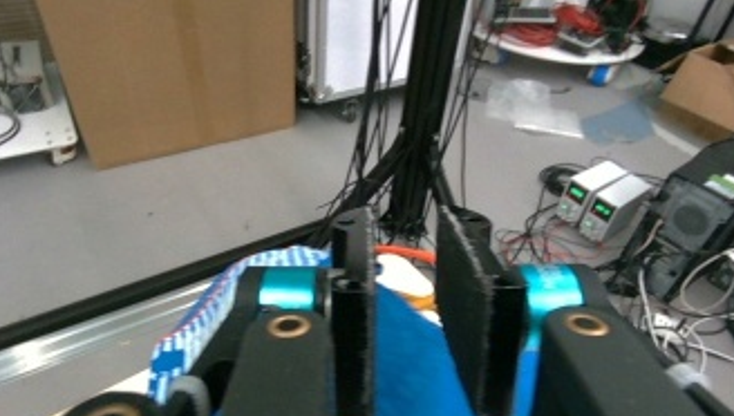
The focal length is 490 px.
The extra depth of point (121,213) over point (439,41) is 33 centimeters.
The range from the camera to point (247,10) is 157 centimeters.
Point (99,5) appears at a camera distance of 135 centimeters.
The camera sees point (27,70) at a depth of 169 centimeters.
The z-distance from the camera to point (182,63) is 156 centimeters.
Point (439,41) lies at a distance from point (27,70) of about 147 centimeters.
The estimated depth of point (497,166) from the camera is 189 centimeters.
